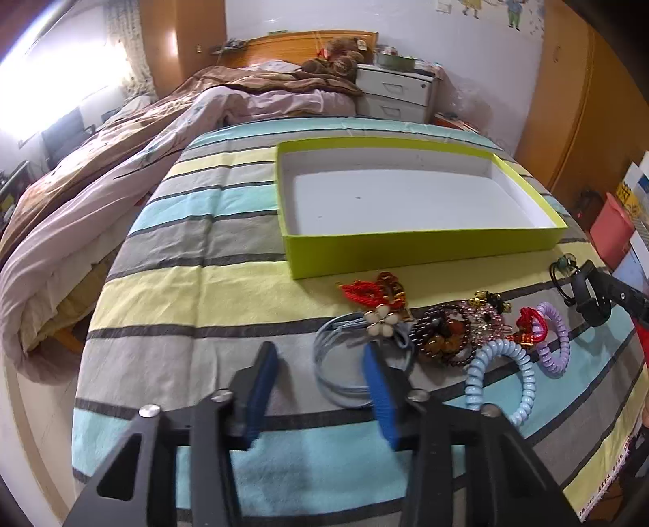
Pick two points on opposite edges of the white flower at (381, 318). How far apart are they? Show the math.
Physical span: about 1.6 cm
Edges: (381, 304), (381, 335)
Span in the image = 335 - 304 = 31 px
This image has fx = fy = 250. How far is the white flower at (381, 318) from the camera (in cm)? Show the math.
Distance from the camera = focal length * physical span / span in the image = 250 * 1.6 / 31 = 12.9 cm
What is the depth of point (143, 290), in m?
0.139
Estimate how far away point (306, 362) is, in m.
0.122
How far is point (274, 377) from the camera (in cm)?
10.8
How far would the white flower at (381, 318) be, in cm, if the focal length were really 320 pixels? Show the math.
Distance from the camera = focal length * physical span / span in the image = 320 * 1.6 / 31 = 16.5 cm
